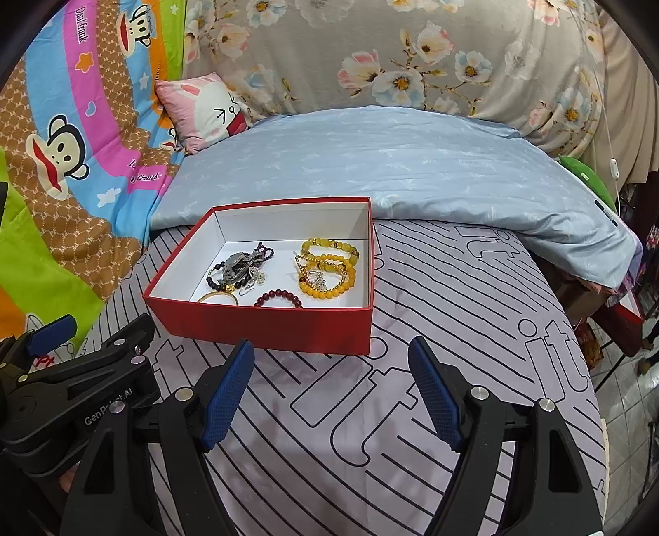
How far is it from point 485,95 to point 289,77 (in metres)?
0.833

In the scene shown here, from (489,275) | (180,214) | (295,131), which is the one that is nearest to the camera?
(489,275)

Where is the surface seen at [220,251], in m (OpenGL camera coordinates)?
(-0.167, 0.026, -0.366)

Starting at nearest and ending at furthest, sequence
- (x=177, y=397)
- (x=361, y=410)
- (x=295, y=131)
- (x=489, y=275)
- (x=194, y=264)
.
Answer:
(x=177, y=397), (x=361, y=410), (x=489, y=275), (x=194, y=264), (x=295, y=131)

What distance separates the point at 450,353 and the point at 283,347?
0.157m

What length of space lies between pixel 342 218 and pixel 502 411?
300 millimetres

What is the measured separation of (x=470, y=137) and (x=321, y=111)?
606 millimetres

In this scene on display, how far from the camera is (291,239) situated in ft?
1.195

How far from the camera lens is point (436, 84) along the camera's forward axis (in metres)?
0.790

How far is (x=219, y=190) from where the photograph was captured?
0.454 meters

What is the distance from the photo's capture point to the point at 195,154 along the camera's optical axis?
75.4 cm

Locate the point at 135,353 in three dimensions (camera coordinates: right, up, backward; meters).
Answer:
(-0.095, -0.040, -0.093)

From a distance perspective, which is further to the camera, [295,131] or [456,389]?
[295,131]

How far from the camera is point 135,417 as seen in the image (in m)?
0.059

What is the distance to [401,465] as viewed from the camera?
0.143 m

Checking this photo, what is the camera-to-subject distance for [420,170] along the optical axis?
1.505 feet

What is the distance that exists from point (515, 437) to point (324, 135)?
0.798 metres

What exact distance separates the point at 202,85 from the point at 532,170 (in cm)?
116.7

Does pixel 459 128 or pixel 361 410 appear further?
pixel 459 128

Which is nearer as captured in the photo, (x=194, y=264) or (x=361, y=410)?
(x=361, y=410)

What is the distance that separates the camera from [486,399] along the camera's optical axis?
0.210 feet

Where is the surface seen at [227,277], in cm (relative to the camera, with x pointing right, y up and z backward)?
(-12.8, -1.2, -30.6)

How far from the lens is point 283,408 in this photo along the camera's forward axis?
7.45 inches
